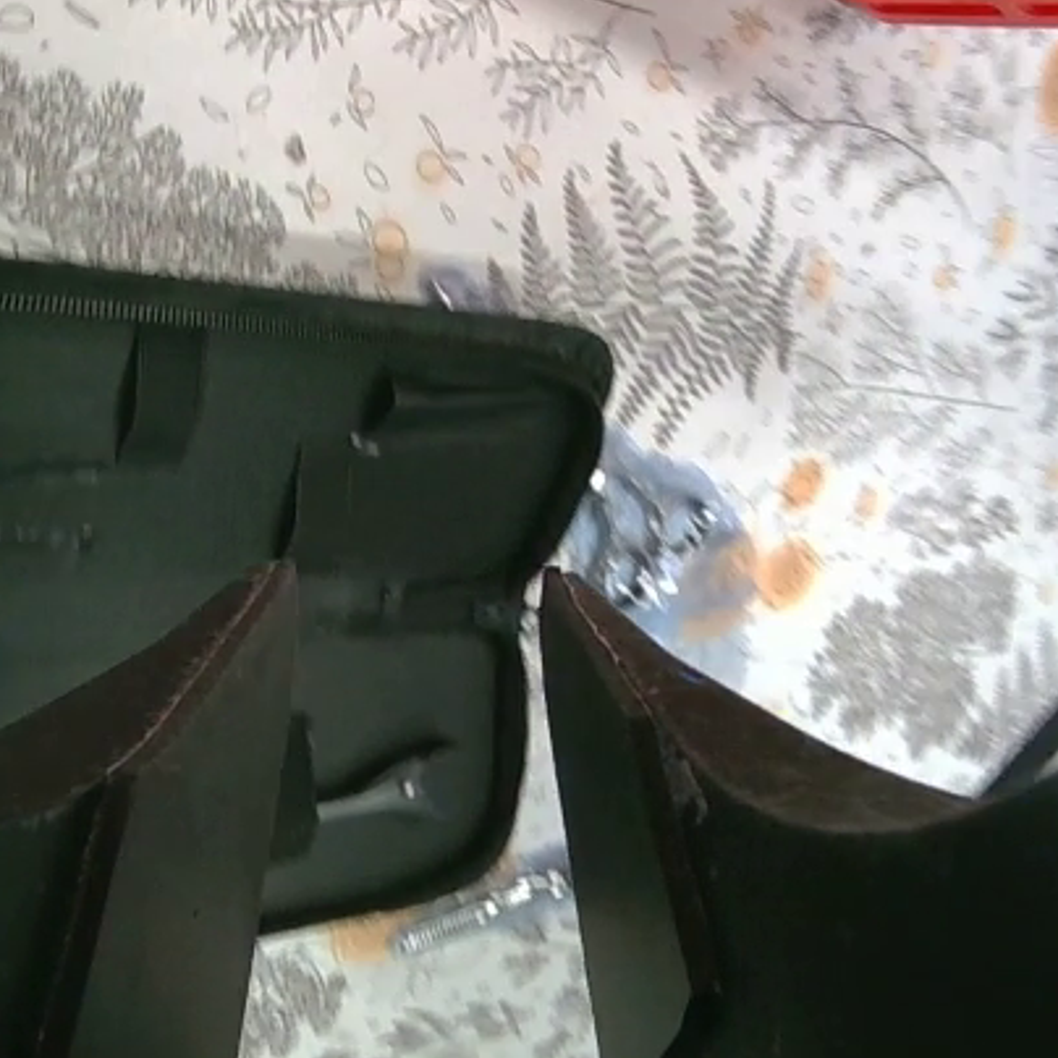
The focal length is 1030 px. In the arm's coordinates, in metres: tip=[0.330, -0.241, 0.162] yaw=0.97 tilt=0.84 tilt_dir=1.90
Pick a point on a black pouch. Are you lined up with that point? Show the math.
Black pouch: pixel (24, 459)
Where the gripper would land if it went straight down: (142, 438)
Gap right in the image ≈ -0.027 m
Gap up in the image ≈ -0.003 m
Image right, in the arm's axes = (cos(yaw), sin(yaw)) = (cos(0.97), sin(0.97)) = (0.565, 0.825)
Image up, in the arm's axes = (-sin(yaw), cos(yaw)) = (-0.825, 0.565)
Move = gap right * image right + gap up * image up = -0.027 * (0.565, 0.825) + (-0.003) * (-0.825, 0.565) = (-0.013, -0.024) m
Goal = tip + move = (0.330, -0.241) + (-0.013, -0.024) = (0.317, -0.265) m
Distance to move = sqrt((-0.013)^2 + (-0.024)^2) = 0.027 m
Lined up (within 0.02 m)? 0.027 >= 0.02, so no
